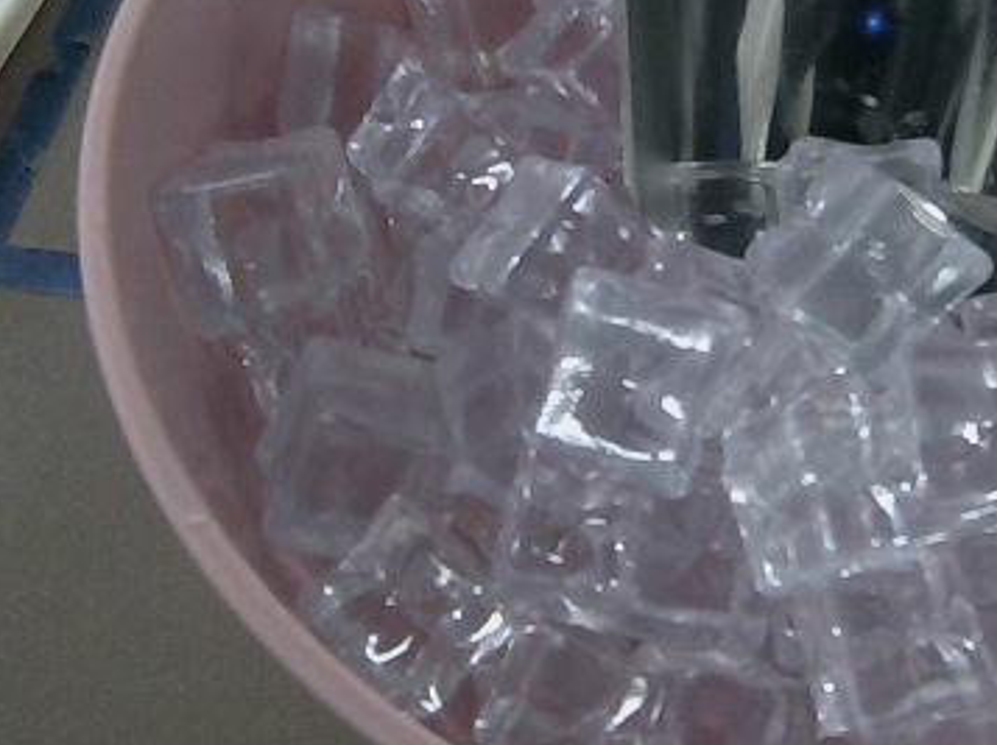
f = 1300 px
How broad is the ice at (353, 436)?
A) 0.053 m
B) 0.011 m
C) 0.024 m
C
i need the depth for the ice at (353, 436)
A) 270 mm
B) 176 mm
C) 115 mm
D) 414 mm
B
